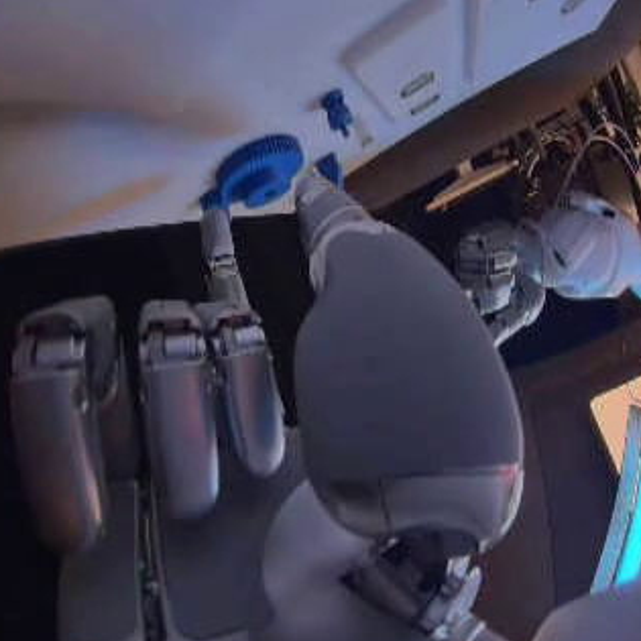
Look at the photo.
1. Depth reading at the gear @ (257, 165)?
6 inches
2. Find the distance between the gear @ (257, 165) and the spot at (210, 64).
3 inches
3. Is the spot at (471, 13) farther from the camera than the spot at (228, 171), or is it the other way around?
the spot at (228, 171)
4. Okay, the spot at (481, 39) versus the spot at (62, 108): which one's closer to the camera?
the spot at (62, 108)
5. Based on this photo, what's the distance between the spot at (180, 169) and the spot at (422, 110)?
7 inches
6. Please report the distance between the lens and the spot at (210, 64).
3 inches
